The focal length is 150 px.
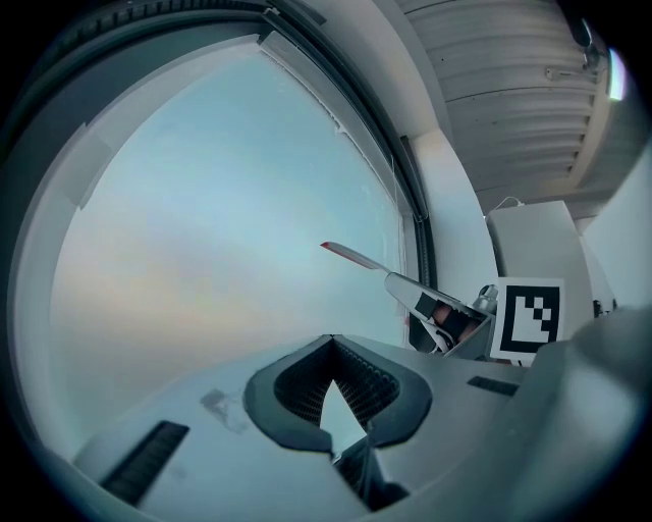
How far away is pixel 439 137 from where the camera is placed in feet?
2.300

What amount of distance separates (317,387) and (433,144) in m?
1.241

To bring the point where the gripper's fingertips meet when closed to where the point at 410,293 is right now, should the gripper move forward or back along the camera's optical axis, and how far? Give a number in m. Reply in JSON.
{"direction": "forward", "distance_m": 0.045}

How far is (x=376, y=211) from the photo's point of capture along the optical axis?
0.406 m

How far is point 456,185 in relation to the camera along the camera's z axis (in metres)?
0.590

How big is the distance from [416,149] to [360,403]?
1234 millimetres

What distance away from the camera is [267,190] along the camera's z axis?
0.162m

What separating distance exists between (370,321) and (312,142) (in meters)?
0.366

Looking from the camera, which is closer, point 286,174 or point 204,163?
point 204,163

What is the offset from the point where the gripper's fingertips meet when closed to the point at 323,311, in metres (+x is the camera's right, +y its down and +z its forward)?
(-0.014, 0.017, 0.101)

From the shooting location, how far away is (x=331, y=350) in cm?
9.6

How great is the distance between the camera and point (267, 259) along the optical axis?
0.509 feet

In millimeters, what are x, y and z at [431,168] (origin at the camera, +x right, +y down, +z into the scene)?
(589, -525, 705)

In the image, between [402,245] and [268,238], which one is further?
[402,245]

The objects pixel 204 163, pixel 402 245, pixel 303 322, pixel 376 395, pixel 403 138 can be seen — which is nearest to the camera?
pixel 376 395

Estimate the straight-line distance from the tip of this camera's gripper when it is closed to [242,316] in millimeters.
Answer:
94

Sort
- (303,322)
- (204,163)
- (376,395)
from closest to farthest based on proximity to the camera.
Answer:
1. (376,395)
2. (204,163)
3. (303,322)

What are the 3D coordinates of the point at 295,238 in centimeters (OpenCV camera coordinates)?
(-3.9, -2.9, 18.9)

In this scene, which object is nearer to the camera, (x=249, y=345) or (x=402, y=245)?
(x=249, y=345)

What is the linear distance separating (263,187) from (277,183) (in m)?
0.022

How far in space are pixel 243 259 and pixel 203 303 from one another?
53mm

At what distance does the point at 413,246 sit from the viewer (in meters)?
0.585

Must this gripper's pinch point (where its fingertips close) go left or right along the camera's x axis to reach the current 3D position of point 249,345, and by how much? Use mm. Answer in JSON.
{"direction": "left", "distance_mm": 87}

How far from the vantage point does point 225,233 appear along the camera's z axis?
12.4cm

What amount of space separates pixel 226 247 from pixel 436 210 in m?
0.837

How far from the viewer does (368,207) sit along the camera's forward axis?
36.5 centimetres

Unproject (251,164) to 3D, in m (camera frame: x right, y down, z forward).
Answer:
(-0.085, -0.108, 0.146)
